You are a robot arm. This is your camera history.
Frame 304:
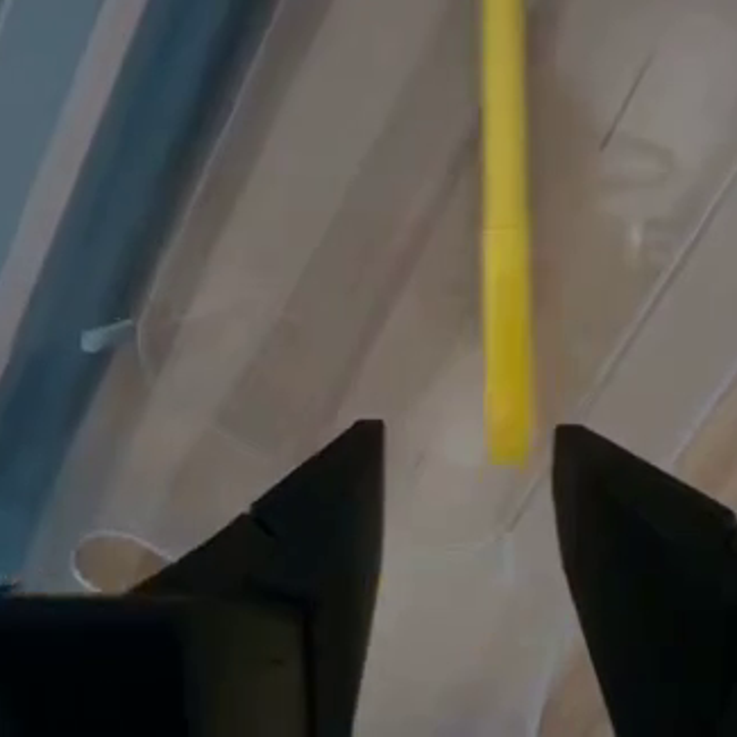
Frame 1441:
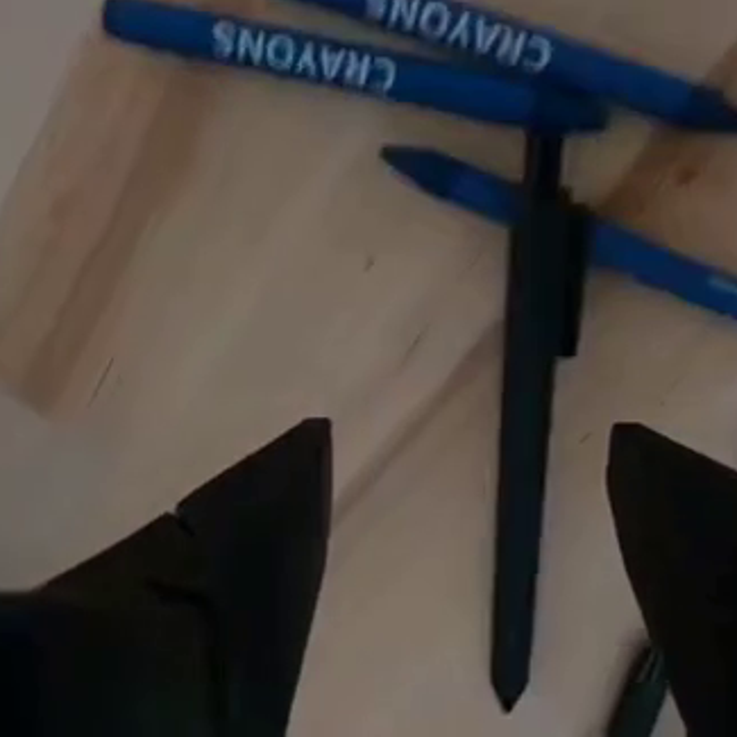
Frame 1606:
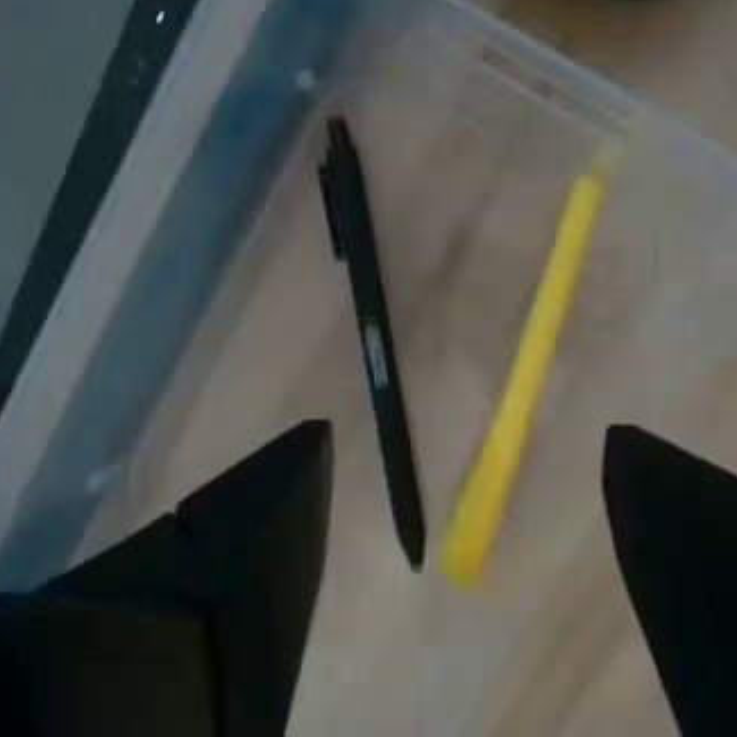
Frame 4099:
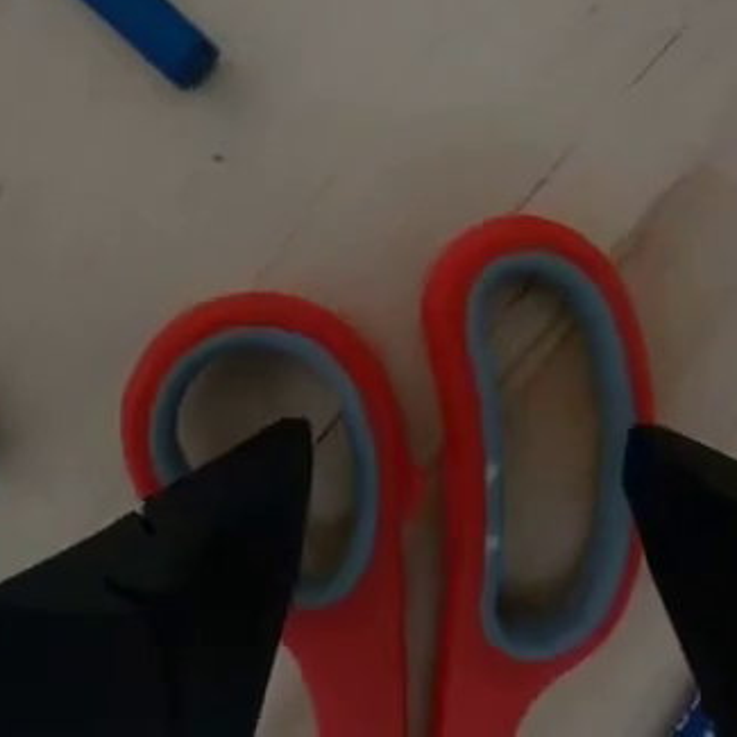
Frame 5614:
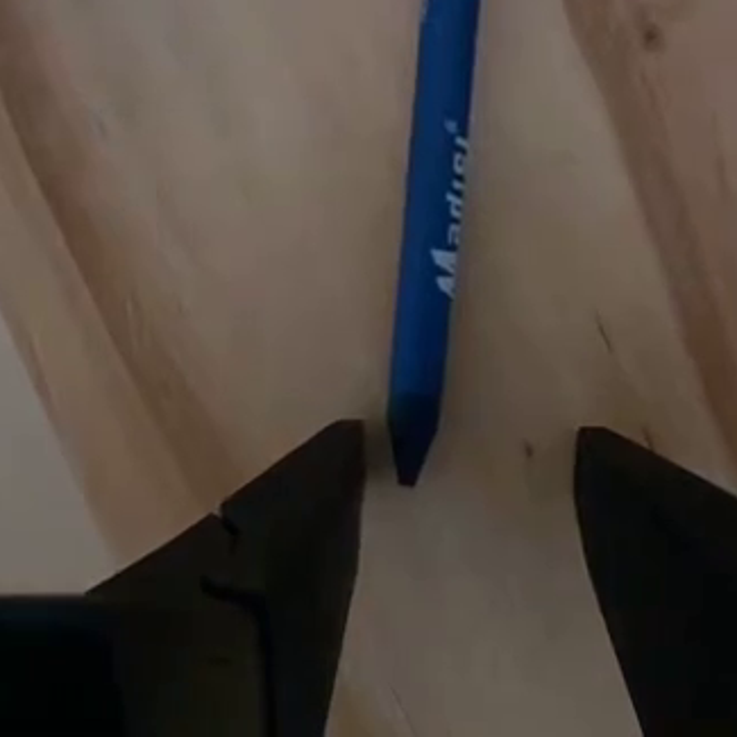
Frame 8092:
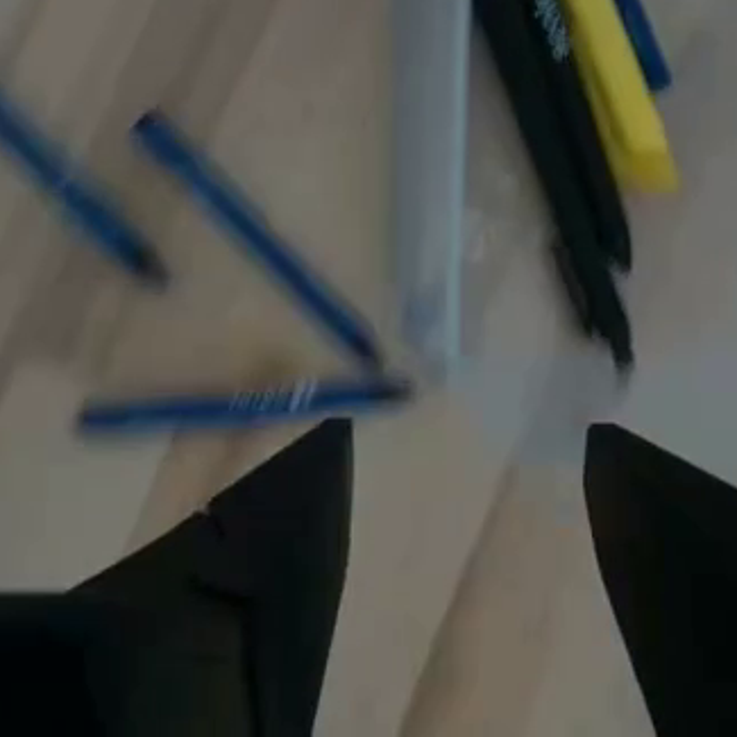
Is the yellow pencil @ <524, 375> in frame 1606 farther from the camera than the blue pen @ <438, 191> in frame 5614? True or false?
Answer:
true
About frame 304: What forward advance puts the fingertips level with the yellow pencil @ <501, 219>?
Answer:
84 mm
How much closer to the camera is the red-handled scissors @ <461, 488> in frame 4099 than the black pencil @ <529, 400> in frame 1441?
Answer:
41 mm
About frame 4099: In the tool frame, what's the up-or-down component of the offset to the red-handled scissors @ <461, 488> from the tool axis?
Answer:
down 3 mm
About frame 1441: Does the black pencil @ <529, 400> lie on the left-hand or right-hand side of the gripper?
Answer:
right
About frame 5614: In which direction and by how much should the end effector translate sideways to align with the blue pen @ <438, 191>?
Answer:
left 7 mm
